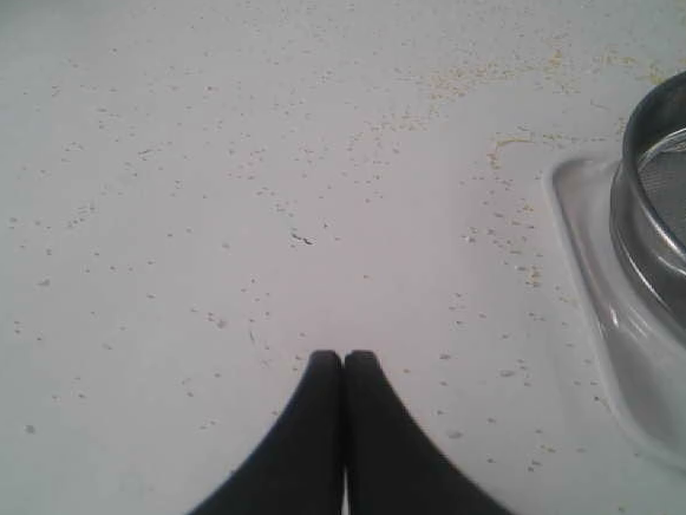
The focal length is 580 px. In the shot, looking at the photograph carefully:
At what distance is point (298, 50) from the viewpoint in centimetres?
47.4

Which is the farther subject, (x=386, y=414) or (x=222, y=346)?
(x=222, y=346)

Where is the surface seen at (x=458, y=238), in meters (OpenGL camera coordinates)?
(0.064, 0.011, -0.320)

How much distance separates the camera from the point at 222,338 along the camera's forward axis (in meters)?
0.277

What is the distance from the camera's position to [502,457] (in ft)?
0.771

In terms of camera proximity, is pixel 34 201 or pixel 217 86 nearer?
pixel 34 201

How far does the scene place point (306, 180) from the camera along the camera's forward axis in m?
0.359

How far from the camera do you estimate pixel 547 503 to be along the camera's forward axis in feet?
0.731

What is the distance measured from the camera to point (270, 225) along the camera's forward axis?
331 mm

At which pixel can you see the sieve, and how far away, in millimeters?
(653, 228), 249 millimeters

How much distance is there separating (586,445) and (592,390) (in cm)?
2.7

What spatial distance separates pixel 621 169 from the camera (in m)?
0.287

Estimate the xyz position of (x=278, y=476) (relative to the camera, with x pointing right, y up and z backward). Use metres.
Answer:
(-0.008, -0.027, -0.074)

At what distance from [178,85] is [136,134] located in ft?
0.216

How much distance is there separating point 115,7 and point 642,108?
0.467 m

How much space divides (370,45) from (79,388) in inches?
13.62

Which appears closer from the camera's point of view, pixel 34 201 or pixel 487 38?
pixel 34 201

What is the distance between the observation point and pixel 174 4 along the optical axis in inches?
21.32
